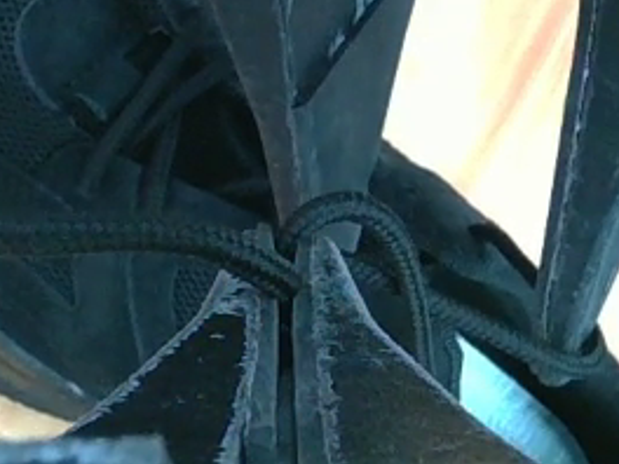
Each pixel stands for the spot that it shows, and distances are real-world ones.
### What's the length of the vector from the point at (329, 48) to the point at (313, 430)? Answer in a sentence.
A straight line from the point at (329, 48) to the point at (313, 430) would be 10.1 cm long.

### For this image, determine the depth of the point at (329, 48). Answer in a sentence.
From where the picture was taken, the point at (329, 48) is about 17.1 cm away.

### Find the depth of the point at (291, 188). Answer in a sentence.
The distance from the camera to the point at (291, 188) is 17.4 cm.

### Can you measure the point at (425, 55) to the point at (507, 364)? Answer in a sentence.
Going straight from the point at (425, 55) to the point at (507, 364) covers 11.6 cm.

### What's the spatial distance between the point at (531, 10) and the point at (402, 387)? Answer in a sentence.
The point at (531, 10) and the point at (402, 387) sit about 30.7 cm from each other.

